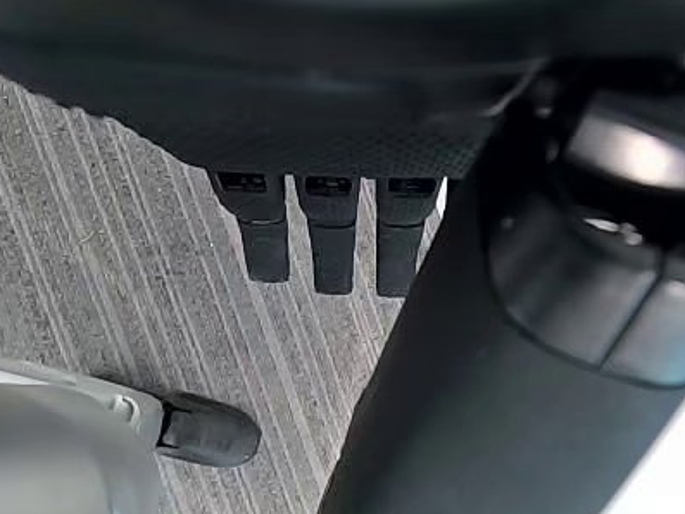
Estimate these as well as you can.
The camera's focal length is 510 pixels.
Could you tell me how far apart pixel (518, 435) and pixel (176, 397) really are?
(A) 0.550 m
(B) 5.195 m
(C) 1.163 m
(D) 2.458 m
-> A
From the camera's viewpoint, is pixel (342, 138) closer in than pixel (370, 351)?
(A) No
(B) Yes
-> B
Looking at this photo, is pixel (511, 256) farther from the camera than pixel (176, 397)?
(A) No
(B) Yes
-> A
By what amount is pixel (182, 442) deeper than pixel (518, 435)?
(A) 0.741 m
(B) 0.469 m
-> B
Give the depth of pixel (285, 43) relative to the camera.
(A) 0.099 m
(B) 0.050 m
(C) 0.140 m
(D) 0.071 m
-> B
